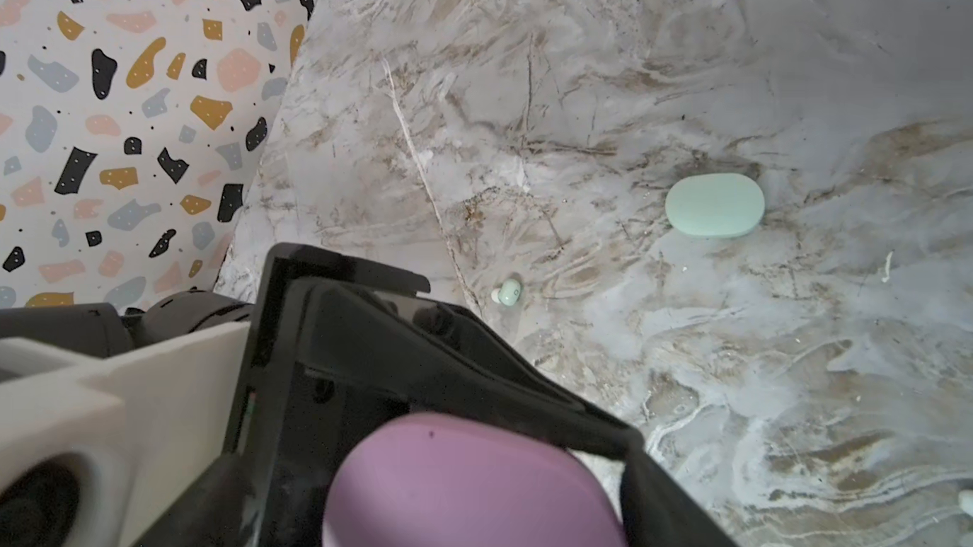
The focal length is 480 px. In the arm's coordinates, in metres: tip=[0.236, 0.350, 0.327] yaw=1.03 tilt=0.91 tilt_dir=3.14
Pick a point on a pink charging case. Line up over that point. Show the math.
Pink charging case: at (473, 520)
Where the gripper would land: (427, 477)
Offset right in the picture ≈ 0.009 m
Offset up in the picture ≈ -0.007 m
Picture right, in the arm's axes = (cos(yaw), sin(yaw)) = (cos(1.03), sin(1.03)) = (0.515, 0.857)
Picture up, in the arm's axes = (-sin(yaw), cos(yaw)) = (-0.857, 0.515)
Move = offset right * picture right + offset up * picture up = 0.009 * (0.515, 0.857) + (-0.007) * (-0.857, 0.515) = (0.011, 0.004) m
Goal = tip + move = (0.236, 0.350) + (0.011, 0.004) = (0.247, 0.354) m
Length of the move = sqrt(0.011^2 + 0.004^2) = 0.012 m
Already lined up (within 0.02 m)? 0.012 < 0.02, so yes
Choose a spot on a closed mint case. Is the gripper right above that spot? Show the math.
Closed mint case: at (715, 205)
Where the gripper would land: (427, 477)
Offset right in the picture ≈ 0.050 m
Offset up in the picture ≈ 0.111 m
Picture right, in the arm's axes = (cos(yaw), sin(yaw)) = (cos(1.03), sin(1.03)) = (0.515, 0.857)
Picture up, in the arm's axes = (-sin(yaw), cos(yaw)) = (-0.857, 0.515)
Move = offset right * picture right + offset up * picture up = 0.050 * (0.515, 0.857) + 0.111 * (-0.857, 0.515) = (-0.069, 0.100) m
Goal = tip + move = (0.236, 0.350) + (-0.069, 0.100) = (0.167, 0.450) m
Length of the move = sqrt((-0.069)^2 + 0.100^2) = 0.121 m
Lined up (within 0.02 m)? 0.121 >= 0.02, so no
